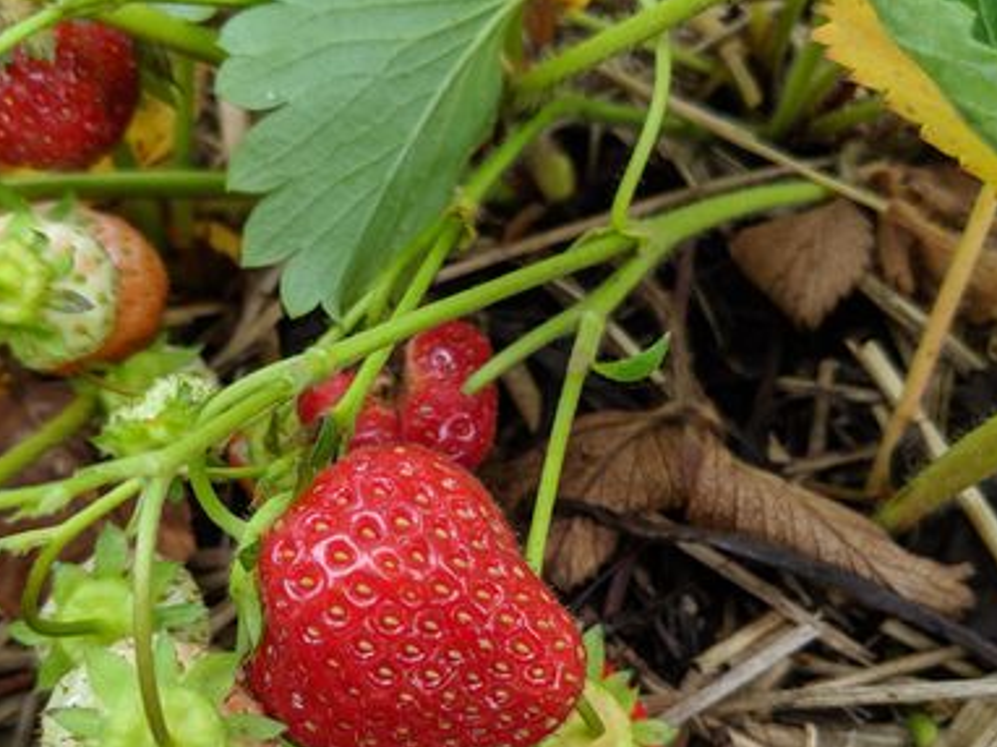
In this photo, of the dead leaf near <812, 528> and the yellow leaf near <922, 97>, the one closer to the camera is the yellow leaf.
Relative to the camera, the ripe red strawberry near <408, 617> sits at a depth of 25.8 centimeters.
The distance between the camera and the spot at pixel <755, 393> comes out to 34.7 centimeters.
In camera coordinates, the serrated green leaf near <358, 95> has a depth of 28.8 centimeters.
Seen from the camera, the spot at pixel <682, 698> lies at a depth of 32.1 centimeters.
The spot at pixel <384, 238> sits 29.2 centimeters from the camera.
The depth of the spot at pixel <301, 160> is 28.9 centimeters.
